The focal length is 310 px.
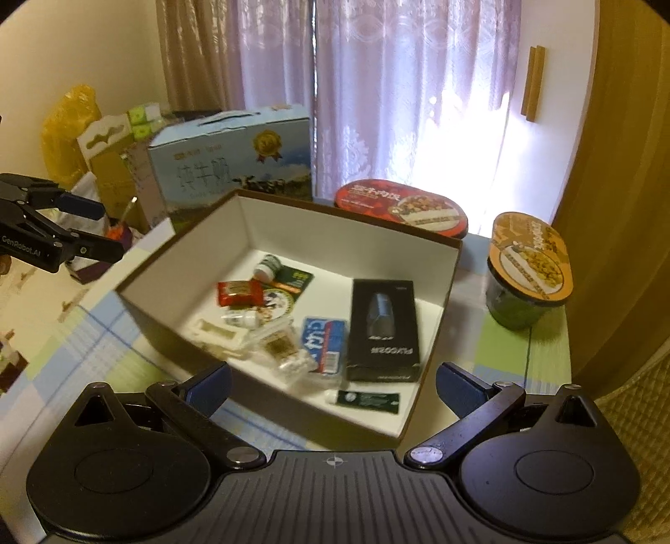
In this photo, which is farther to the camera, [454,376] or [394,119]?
[394,119]

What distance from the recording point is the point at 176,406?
7.4 cm

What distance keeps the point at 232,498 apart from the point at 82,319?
54.3 centimetres

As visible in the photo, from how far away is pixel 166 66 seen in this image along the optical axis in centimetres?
120.0

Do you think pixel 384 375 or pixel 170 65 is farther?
pixel 170 65

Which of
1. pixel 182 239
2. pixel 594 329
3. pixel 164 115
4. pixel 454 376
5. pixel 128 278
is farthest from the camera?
pixel 164 115

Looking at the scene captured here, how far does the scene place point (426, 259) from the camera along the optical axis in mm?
369

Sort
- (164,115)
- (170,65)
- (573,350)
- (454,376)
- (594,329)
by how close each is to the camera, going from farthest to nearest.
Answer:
1. (170,65)
2. (164,115)
3. (573,350)
4. (594,329)
5. (454,376)

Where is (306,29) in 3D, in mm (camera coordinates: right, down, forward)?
(-96, -1055, 954)

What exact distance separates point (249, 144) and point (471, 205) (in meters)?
1.093

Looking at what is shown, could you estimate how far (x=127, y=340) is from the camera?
38.4 centimetres

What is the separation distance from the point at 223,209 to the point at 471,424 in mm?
440

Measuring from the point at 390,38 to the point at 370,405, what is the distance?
4.049ft

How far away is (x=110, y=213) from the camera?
1029 mm

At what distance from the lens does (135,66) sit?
1.183 metres

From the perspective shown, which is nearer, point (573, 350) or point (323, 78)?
point (573, 350)

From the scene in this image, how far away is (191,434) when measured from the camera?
0.208 feet

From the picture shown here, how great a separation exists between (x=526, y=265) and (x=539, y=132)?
18.66 inches

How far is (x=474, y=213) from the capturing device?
4.125 ft

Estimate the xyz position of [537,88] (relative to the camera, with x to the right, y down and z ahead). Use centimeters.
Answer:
(50.8, -49.4, 52.8)

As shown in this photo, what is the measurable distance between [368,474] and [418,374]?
294 mm

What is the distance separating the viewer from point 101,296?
44.5 centimetres

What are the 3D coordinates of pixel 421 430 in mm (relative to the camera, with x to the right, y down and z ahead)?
(95, 148, 296)
